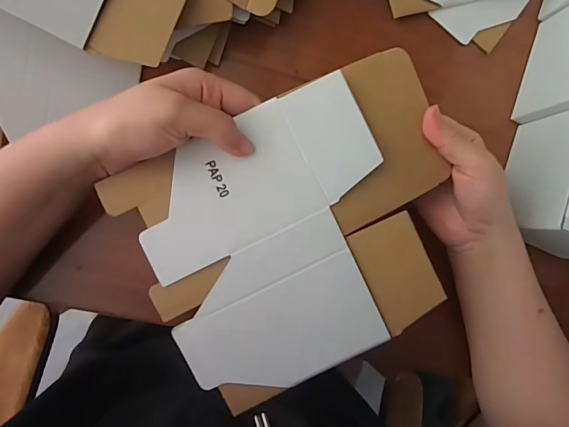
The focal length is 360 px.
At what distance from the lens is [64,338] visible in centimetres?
50.3

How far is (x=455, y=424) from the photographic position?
523mm

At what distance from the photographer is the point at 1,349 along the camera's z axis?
42.7 cm

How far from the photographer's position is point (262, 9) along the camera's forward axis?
29.5 centimetres

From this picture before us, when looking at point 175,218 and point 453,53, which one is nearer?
point 175,218

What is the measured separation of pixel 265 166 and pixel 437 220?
0.552 ft

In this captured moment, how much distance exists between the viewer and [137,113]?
215mm

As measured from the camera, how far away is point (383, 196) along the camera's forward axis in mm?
268

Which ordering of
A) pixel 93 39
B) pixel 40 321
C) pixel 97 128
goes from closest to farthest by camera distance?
1. pixel 97 128
2. pixel 93 39
3. pixel 40 321

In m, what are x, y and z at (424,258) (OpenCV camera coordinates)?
(0.102, 0.033, 0.265)

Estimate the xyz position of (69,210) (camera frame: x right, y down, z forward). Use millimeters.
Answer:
(-159, -2, 267)

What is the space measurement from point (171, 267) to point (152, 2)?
0.193 m

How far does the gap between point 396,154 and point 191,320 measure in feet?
0.642

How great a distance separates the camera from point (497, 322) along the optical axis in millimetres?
312

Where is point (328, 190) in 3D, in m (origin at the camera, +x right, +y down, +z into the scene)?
(0.032, -0.017, 0.261)

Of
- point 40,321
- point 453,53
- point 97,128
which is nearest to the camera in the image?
point 97,128

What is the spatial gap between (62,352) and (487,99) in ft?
2.022

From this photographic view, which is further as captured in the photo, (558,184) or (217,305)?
(558,184)

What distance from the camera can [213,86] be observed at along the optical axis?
0.245 metres

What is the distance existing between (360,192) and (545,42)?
0.926 ft

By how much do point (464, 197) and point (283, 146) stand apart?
5.94 inches

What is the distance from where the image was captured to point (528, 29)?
382mm

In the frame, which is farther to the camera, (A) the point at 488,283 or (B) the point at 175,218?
(A) the point at 488,283
